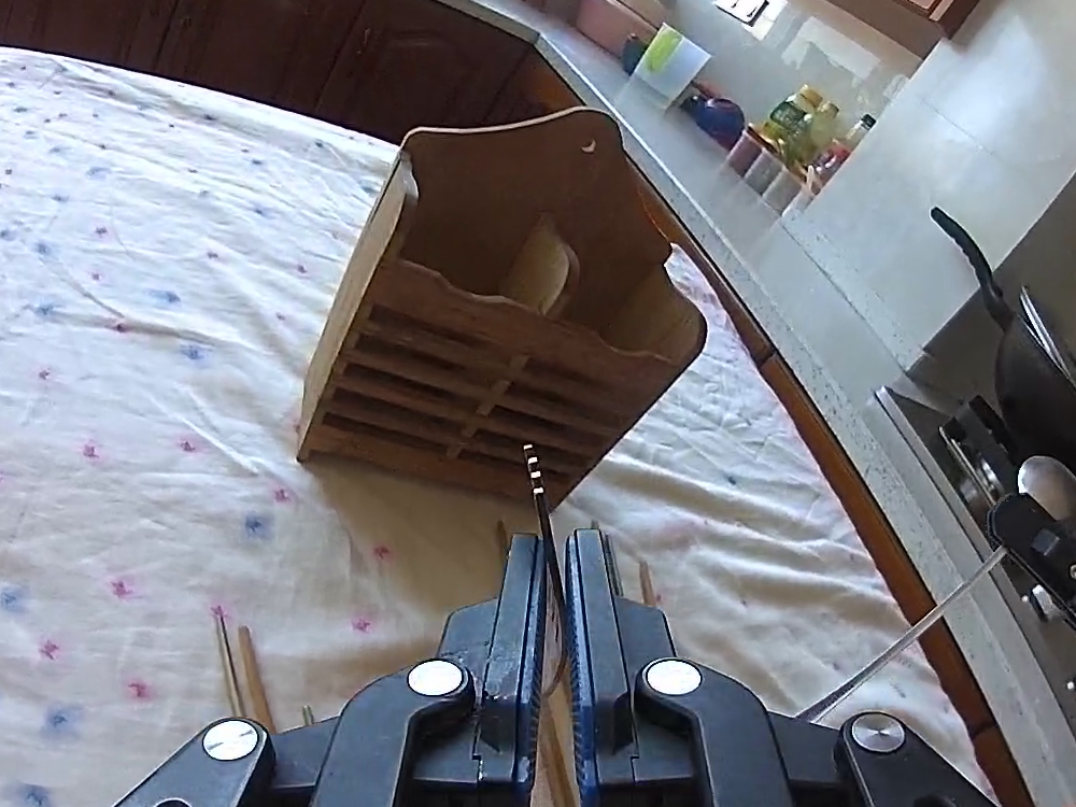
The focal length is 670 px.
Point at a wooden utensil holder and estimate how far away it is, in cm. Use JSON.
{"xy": [507, 322], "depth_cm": 25.7}
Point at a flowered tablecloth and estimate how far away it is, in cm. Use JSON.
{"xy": [39, 322], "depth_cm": 24.5}
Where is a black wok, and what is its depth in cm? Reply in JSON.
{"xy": [1064, 385], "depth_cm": 54.3}
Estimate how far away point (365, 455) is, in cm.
29.7
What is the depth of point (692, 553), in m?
0.396
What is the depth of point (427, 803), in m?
0.065
